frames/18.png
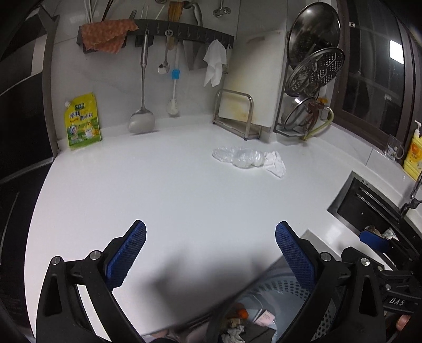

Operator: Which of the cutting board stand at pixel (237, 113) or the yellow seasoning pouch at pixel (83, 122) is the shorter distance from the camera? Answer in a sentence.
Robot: Out of the cutting board stand at pixel (237, 113) and the yellow seasoning pouch at pixel (83, 122), closest to the camera is the yellow seasoning pouch.
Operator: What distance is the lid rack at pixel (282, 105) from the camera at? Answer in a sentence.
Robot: The depth of the lid rack at pixel (282, 105) is 52.6 cm.
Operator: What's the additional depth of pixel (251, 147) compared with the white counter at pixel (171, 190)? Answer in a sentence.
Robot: Pixel (251, 147) is farther from the camera than the white counter at pixel (171, 190) by 22.5 cm.
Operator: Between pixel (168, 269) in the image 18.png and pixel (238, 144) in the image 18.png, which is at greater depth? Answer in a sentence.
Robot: Of the two, pixel (168, 269) in the image 18.png and pixel (238, 144) in the image 18.png, the farther is pixel (238, 144) in the image 18.png.
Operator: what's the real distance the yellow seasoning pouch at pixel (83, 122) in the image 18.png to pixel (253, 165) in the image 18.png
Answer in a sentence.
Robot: The vector from the yellow seasoning pouch at pixel (83, 122) in the image 18.png to pixel (253, 165) in the image 18.png has a length of 56.2 cm.
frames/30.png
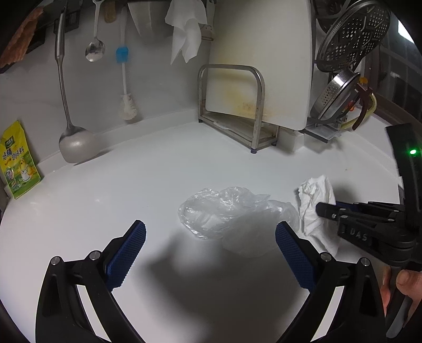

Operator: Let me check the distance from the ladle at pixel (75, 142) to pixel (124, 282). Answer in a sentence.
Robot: In the real scene, the ladle at pixel (75, 142) and pixel (124, 282) are separated by 28.2 cm, point to point.
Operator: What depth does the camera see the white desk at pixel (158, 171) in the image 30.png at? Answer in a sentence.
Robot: From where the picture was taken, the white desk at pixel (158, 171) in the image 30.png is about 26.9 cm away.
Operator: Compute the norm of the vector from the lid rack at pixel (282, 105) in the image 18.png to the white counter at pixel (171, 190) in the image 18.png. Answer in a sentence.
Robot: From the lid rack at pixel (282, 105) in the image 18.png to the white counter at pixel (171, 190) in the image 18.png it is 50.4 cm.
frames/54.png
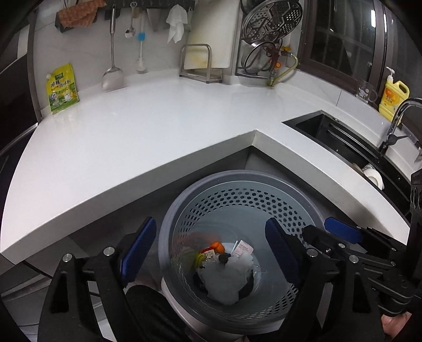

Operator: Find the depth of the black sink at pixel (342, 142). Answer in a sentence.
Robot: The distance between the lens and the black sink at pixel (342, 142) is 49.0 cm.
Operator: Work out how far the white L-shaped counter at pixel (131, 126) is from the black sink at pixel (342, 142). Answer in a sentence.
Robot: A straight line from the white L-shaped counter at pixel (131, 126) to the black sink at pixel (342, 142) would be 72.6 cm long.
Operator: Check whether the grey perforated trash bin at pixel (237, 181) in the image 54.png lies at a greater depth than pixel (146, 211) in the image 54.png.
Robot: Yes
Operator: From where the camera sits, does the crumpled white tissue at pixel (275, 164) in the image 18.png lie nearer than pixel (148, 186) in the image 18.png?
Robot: No
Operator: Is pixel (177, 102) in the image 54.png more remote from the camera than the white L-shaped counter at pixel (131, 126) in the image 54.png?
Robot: Yes
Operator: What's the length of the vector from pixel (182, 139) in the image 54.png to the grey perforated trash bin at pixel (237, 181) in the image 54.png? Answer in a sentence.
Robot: The straight-line distance between pixel (182, 139) in the image 54.png and the grey perforated trash bin at pixel (237, 181) in the image 54.png is 12.9 cm.
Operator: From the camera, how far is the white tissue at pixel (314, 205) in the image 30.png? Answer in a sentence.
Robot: In camera coordinates, the white tissue at pixel (314, 205) in the image 30.png has a depth of 17.9 cm.
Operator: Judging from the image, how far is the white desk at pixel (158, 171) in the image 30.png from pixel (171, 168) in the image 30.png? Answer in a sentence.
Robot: The segment joining the white desk at pixel (158, 171) in the image 30.png and pixel (171, 168) in the image 30.png has a length of 2.5 cm.
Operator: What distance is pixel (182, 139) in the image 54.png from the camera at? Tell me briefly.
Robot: The depth of pixel (182, 139) in the image 54.png is 23.3 cm.
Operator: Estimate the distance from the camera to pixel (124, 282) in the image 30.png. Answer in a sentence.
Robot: The camera is separated from pixel (124, 282) in the image 30.png by 11.9 cm.
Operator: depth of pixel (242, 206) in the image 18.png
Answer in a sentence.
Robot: Pixel (242, 206) in the image 18.png has a depth from the camera of 28.3 cm.
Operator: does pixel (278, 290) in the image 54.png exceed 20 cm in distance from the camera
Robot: Yes
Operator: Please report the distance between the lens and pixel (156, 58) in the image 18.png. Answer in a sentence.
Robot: The range from the camera to pixel (156, 58) in the image 18.png is 43.6 cm.
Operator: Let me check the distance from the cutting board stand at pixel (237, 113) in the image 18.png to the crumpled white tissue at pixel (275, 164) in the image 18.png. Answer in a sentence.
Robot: The straight-line distance between the cutting board stand at pixel (237, 113) in the image 18.png and the crumpled white tissue at pixel (275, 164) in the image 18.png is 28.4 cm.
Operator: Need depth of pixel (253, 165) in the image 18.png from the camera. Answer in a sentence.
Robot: From the lens, pixel (253, 165) in the image 18.png is about 41.2 cm away.
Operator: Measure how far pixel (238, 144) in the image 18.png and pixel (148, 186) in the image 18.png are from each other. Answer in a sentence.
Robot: A straight line from pixel (238, 144) in the image 18.png to pixel (148, 186) in the image 18.png would be 33.4 cm long.
